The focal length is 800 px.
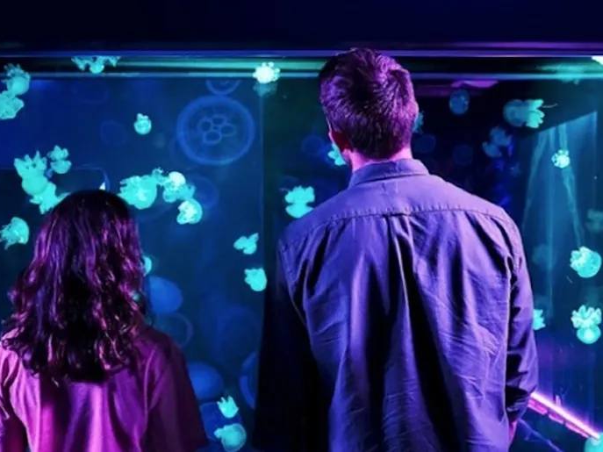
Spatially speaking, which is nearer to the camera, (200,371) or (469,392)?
(469,392)

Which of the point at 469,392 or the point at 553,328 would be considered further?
the point at 553,328

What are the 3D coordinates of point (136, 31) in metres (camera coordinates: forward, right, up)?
(2.62, -0.55, 0.64)

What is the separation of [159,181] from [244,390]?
82cm

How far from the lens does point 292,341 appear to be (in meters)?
1.82

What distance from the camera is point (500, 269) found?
178 cm

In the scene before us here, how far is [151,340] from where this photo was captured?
197 centimetres

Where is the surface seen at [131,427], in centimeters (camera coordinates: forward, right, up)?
(194, -42, -49)

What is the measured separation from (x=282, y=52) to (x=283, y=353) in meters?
1.14

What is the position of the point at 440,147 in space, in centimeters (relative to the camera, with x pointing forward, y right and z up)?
(286, 49, 28)

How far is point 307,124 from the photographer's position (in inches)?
112

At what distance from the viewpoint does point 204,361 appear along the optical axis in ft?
9.50

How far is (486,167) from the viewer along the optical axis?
9.40ft

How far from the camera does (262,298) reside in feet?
9.57

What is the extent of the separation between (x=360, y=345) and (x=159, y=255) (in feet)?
4.28

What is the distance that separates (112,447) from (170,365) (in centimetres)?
24

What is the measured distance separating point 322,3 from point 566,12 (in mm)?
811

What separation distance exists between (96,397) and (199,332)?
0.99 meters

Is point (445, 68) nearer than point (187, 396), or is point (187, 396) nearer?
point (187, 396)

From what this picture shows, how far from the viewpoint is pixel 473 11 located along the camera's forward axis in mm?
2666

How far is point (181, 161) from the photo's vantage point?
283 centimetres
